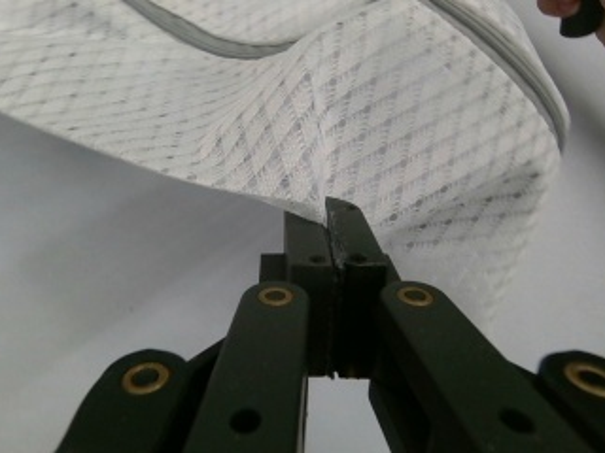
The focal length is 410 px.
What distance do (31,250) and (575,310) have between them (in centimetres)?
26.7

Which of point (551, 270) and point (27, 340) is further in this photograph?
point (551, 270)

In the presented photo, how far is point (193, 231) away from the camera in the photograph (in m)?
0.15

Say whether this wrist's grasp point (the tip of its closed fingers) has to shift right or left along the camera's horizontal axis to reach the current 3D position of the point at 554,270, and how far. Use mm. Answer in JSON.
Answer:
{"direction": "right", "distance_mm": 141}

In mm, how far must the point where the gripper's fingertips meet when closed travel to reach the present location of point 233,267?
51

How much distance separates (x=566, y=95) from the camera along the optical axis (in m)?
0.34

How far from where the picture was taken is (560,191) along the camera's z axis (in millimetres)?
277

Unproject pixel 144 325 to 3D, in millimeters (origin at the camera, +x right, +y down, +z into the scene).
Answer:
(-51, 32, 130)

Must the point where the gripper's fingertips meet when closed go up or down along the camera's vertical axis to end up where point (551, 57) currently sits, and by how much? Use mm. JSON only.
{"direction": "up", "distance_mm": 143}

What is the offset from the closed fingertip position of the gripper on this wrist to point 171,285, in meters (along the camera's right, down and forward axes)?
(-0.048, 0.018, 0.026)

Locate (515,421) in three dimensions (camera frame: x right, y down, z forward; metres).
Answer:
(0.026, 0.024, 0.052)

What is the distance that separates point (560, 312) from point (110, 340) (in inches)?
8.94

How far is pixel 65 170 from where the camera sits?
137 millimetres

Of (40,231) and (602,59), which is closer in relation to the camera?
(40,231)

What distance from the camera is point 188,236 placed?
0.15 meters

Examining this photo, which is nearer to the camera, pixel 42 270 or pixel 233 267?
pixel 42 270

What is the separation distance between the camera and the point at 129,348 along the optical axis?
12.5cm

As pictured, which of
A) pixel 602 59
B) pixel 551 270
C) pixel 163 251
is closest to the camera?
pixel 163 251

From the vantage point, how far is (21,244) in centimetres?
12.2

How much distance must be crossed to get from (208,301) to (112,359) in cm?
3.6

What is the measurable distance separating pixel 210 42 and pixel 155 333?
0.460ft

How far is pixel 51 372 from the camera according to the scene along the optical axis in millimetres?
113

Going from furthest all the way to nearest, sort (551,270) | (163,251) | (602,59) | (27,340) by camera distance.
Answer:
1. (602,59)
2. (551,270)
3. (163,251)
4. (27,340)

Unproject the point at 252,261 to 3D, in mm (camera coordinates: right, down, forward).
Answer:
(-19, 13, 157)

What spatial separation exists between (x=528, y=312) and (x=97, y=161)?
218 millimetres

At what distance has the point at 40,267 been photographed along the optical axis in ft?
0.40

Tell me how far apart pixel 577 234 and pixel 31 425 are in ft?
0.98
